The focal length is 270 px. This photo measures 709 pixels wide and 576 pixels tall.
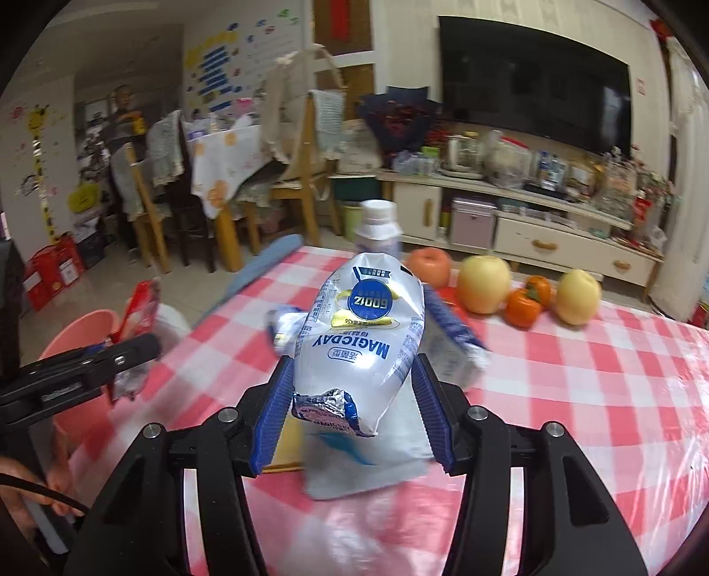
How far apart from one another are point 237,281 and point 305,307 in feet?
0.473

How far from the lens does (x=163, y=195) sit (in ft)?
4.388

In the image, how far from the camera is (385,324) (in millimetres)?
123

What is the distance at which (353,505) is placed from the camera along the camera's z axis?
0.529 ft

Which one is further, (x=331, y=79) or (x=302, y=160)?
(x=331, y=79)

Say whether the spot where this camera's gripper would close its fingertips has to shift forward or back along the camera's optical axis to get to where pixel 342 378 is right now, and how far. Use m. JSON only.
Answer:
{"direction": "back", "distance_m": 0.028}

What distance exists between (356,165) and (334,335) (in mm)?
1531

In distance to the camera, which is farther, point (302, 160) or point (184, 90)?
point (184, 90)

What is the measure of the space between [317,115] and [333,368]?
1.301 m

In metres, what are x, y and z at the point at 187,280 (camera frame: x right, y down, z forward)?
(-1.015, -0.078, 1.412)

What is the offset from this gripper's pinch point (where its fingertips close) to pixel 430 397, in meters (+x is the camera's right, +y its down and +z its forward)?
(0.025, 0.001, -0.039)

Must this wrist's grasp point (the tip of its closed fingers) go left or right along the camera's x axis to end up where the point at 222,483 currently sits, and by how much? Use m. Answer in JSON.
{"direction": "left", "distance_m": 0.033}

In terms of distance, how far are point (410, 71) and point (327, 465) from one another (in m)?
1.778

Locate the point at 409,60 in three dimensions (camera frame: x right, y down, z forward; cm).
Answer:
(30.9, -136.2, 114.4)

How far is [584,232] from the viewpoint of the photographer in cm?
101.5

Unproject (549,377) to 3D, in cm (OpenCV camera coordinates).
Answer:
(22.1, 9.6, 24.5)

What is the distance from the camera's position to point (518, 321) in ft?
1.023

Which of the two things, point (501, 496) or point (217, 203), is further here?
point (217, 203)

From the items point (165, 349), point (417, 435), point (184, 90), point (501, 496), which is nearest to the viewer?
point (501, 496)

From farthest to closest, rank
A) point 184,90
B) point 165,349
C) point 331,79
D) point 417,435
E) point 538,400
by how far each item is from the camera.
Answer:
point 184,90, point 331,79, point 165,349, point 538,400, point 417,435

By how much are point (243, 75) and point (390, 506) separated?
98.69 inches

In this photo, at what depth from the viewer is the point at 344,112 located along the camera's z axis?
4.760 feet

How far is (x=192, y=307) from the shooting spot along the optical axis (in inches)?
46.63

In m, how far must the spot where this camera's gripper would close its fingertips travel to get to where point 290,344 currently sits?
0.175

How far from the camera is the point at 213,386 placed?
258 millimetres

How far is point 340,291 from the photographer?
136mm

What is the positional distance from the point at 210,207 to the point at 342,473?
1.384 meters
